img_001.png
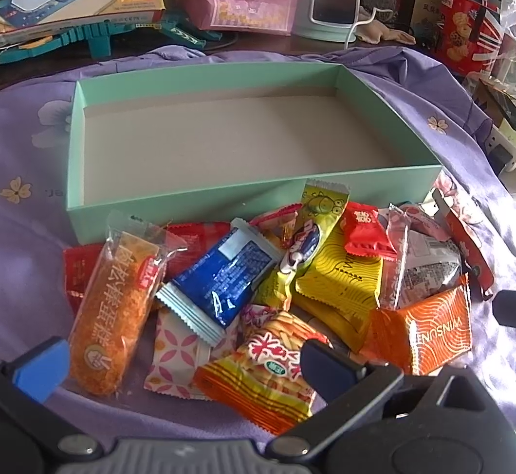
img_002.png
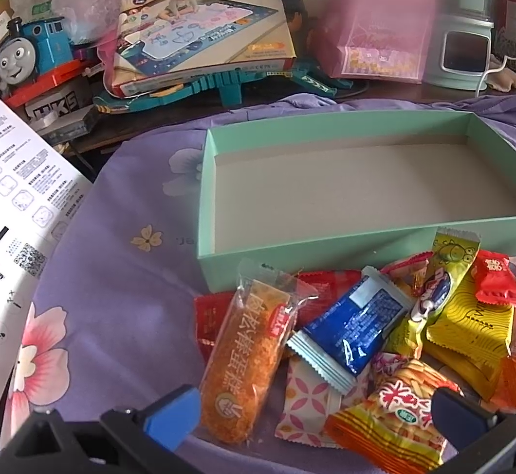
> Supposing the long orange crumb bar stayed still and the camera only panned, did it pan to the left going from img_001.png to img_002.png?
yes
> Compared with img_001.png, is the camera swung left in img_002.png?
yes
